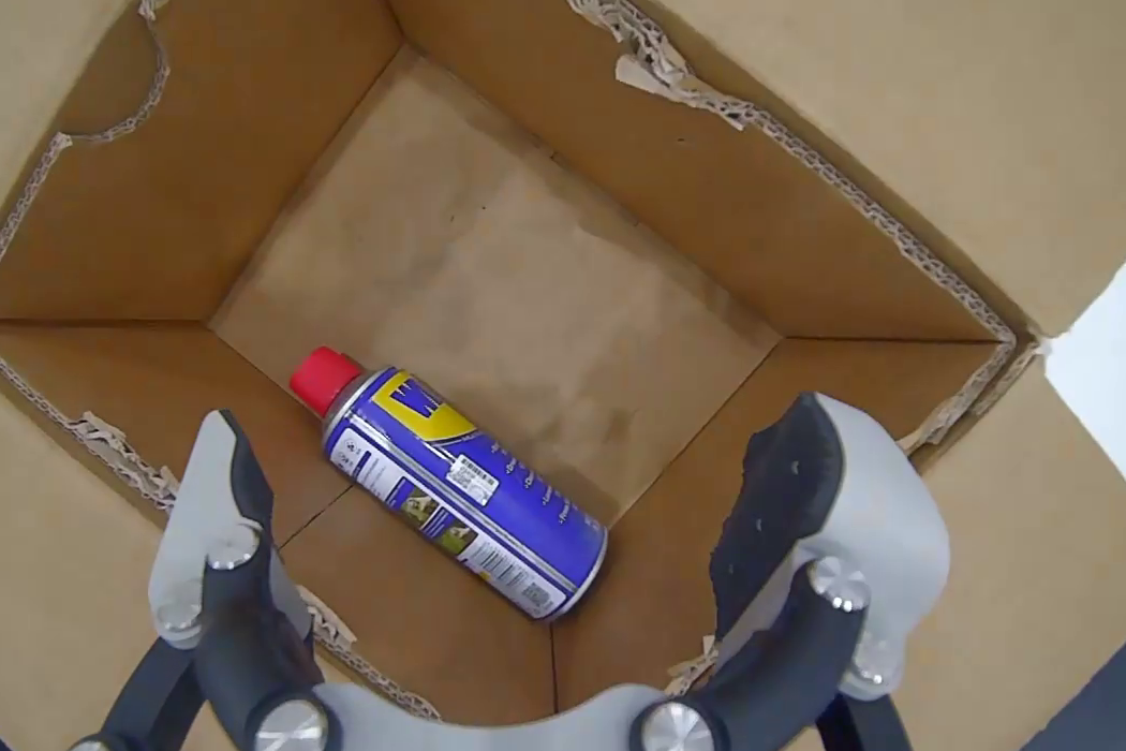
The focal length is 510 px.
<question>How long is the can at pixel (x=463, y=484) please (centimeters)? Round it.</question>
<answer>20 centimeters.</answer>
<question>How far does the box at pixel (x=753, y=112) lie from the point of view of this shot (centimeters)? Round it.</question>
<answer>15 centimeters.</answer>
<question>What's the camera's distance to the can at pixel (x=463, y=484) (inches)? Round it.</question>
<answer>10 inches.</answer>
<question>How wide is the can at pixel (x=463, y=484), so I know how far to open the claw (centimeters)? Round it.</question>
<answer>6 centimeters.</answer>
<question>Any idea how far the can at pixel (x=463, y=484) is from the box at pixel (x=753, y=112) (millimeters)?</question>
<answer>202 millimeters.</answer>
